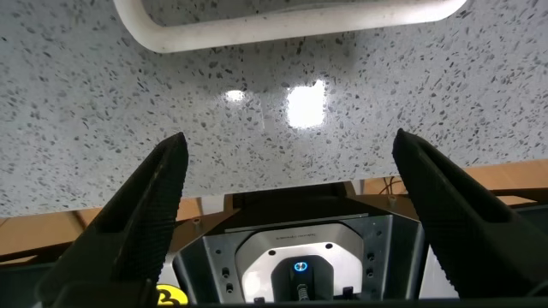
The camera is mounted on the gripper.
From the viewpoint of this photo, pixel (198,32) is 12.1 cm away.
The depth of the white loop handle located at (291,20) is 12.0 cm.
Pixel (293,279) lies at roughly 32.6 cm from the camera.
